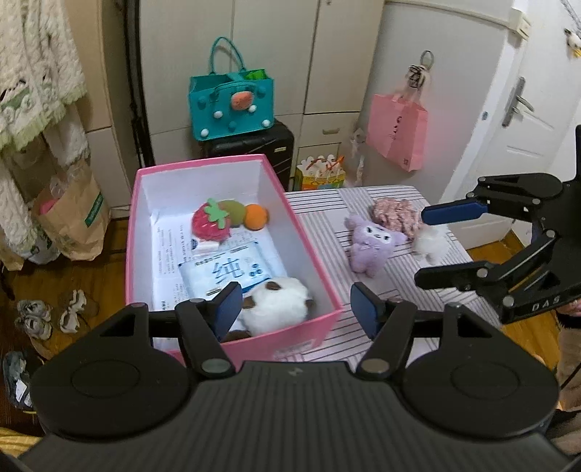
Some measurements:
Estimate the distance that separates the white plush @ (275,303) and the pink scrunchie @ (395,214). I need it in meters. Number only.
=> 0.300
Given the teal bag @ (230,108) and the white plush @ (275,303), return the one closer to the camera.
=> white plush
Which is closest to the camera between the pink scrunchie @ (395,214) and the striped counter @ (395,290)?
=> striped counter
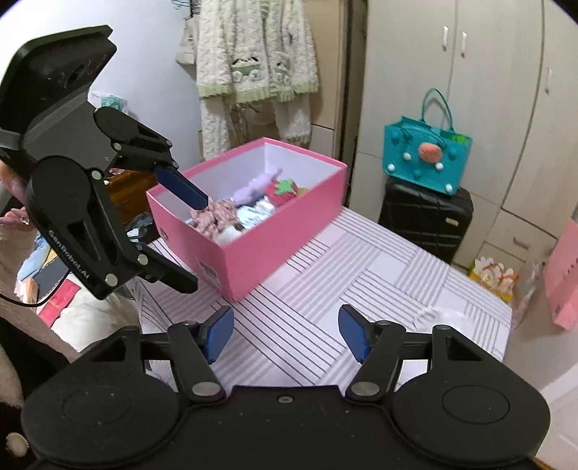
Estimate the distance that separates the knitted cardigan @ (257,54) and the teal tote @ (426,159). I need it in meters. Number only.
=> 0.742
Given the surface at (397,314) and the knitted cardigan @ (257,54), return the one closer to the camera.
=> surface at (397,314)
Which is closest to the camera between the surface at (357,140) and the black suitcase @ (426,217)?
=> black suitcase @ (426,217)
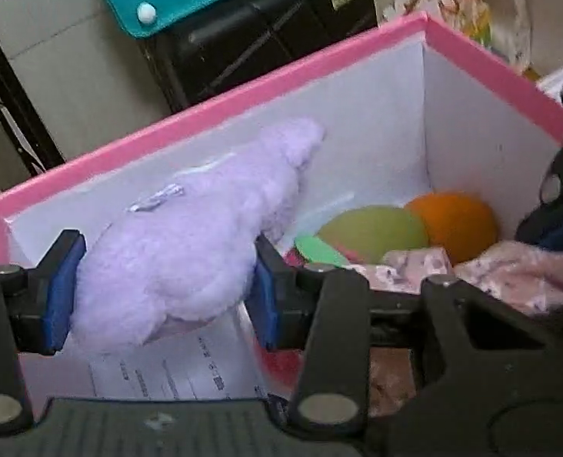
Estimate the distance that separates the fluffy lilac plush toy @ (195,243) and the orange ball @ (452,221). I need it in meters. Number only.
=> 0.160
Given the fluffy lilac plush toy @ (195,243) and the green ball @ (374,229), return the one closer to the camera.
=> fluffy lilac plush toy
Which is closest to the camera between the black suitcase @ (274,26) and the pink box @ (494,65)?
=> pink box
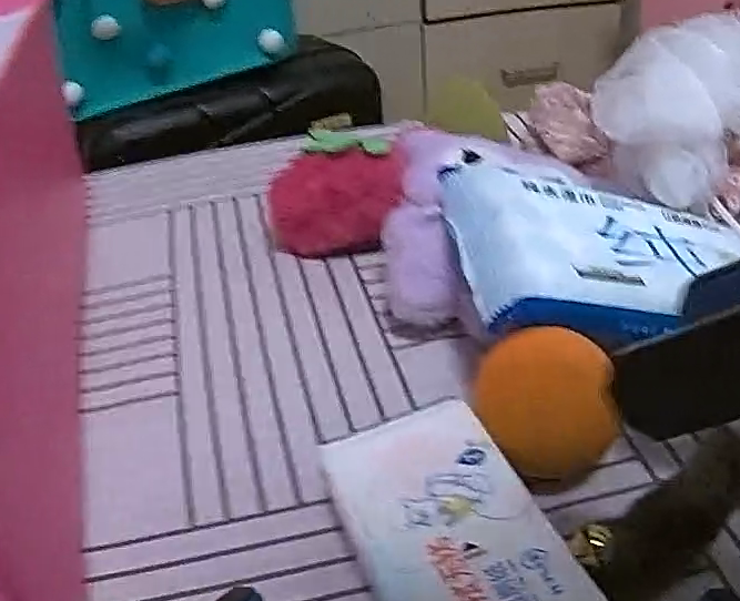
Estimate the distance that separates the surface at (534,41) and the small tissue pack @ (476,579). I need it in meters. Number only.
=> 1.175
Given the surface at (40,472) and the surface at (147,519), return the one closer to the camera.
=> surface at (40,472)
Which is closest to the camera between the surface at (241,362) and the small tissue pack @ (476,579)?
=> small tissue pack @ (476,579)
